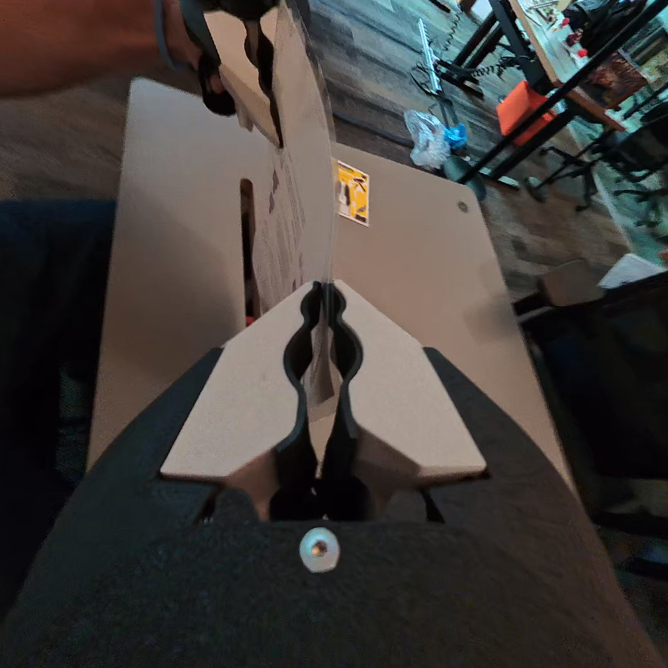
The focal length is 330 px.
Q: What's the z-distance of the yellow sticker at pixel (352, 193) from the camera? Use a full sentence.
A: Relative to the camera, the yellow sticker at pixel (352, 193) sits at a depth of 62.6 centimetres.
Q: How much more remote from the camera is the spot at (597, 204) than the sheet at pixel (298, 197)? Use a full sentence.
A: Compared with the sheet at pixel (298, 197), the spot at (597, 204) is farther from the lens by 310.5 centimetres.
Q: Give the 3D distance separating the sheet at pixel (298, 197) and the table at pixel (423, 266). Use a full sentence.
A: The real-world distance between the sheet at pixel (298, 197) and the table at pixel (423, 266) is approximately 51.8 centimetres.
